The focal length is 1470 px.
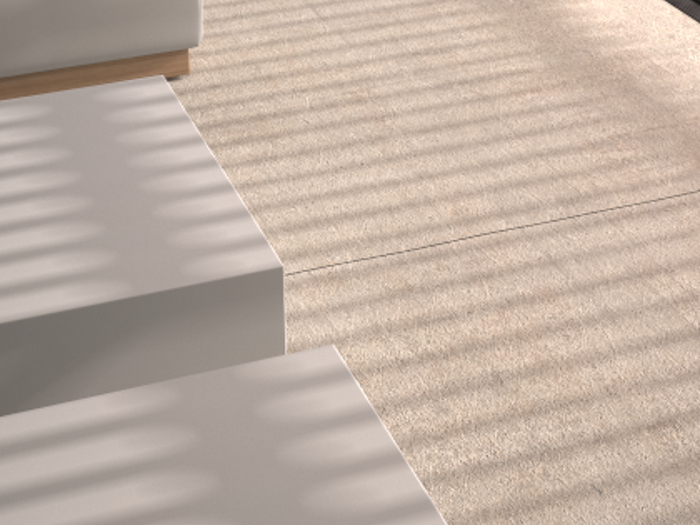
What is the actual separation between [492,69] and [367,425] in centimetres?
191

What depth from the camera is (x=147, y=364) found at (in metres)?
2.71

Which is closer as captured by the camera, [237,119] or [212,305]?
[212,305]

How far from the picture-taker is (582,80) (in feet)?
13.0

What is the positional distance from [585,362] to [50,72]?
67.2 inches

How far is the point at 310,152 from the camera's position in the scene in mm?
3622

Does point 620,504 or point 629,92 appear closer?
point 620,504

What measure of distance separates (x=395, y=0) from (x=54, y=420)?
8.02 feet

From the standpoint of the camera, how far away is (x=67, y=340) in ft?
8.62

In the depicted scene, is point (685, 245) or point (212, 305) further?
point (685, 245)

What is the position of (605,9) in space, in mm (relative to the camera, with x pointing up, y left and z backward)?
(756, -763, -4386)

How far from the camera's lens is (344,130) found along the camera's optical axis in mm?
3719

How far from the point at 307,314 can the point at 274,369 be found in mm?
584

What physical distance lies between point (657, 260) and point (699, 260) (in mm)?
88

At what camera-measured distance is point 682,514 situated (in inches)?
99.5

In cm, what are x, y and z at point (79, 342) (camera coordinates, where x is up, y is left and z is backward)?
(-14, 48, -264)

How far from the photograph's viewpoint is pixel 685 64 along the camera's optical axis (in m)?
4.05

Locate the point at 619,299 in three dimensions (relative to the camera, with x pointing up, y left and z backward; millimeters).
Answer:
(-72, -550, -3069)

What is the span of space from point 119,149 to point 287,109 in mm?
807

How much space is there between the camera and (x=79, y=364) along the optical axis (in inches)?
105

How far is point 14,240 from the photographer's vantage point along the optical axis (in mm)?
2790

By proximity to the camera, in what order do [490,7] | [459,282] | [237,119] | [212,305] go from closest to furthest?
[212,305] < [459,282] < [237,119] < [490,7]

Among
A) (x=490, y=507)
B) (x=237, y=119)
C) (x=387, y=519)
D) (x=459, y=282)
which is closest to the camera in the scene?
(x=387, y=519)
